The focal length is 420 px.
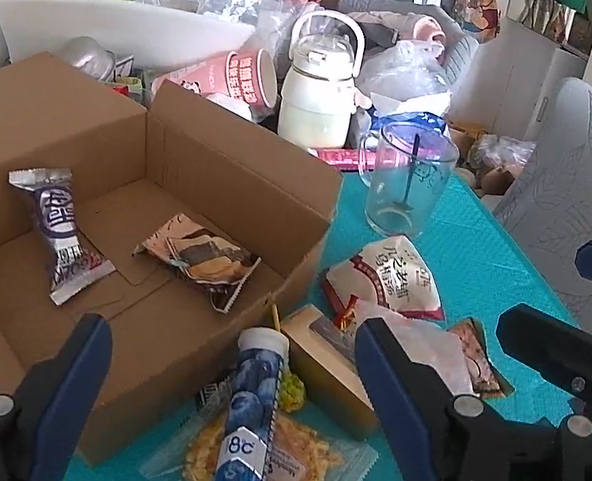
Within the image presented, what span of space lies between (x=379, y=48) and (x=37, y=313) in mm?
699

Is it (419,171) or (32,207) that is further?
(419,171)

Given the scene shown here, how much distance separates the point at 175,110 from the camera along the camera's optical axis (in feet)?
1.26

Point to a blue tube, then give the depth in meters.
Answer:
[242,446], 0.208 meters

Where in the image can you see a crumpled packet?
(197, 259)

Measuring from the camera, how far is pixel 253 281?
0.37 metres

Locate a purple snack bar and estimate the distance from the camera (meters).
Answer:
(59, 227), 0.302 meters

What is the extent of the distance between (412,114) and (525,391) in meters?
0.39

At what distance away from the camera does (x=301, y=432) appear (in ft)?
0.83

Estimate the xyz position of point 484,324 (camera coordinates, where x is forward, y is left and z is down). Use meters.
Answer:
(0.383, -0.189, 0.084)

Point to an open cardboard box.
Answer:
(121, 385)

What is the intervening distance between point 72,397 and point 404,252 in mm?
332

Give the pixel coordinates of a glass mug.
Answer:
[405, 186]

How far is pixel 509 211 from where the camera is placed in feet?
2.21

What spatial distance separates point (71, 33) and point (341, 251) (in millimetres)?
461

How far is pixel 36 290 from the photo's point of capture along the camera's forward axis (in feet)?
1.00

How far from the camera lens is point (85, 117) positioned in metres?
0.36

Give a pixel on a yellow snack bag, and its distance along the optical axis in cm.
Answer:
(286, 474), 22.5 cm

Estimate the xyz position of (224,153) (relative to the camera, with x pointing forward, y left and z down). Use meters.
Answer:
(0.361, 0.062, -0.076)

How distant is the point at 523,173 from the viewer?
2.156 feet

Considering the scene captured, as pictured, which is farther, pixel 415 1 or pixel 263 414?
pixel 415 1

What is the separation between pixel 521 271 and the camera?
0.45 metres

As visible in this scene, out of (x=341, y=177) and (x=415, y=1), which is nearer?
(x=341, y=177)
